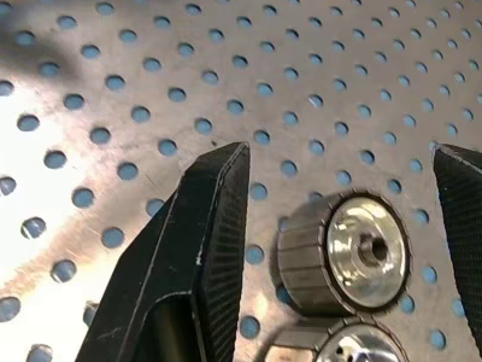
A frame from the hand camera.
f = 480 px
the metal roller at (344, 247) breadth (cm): 3.9
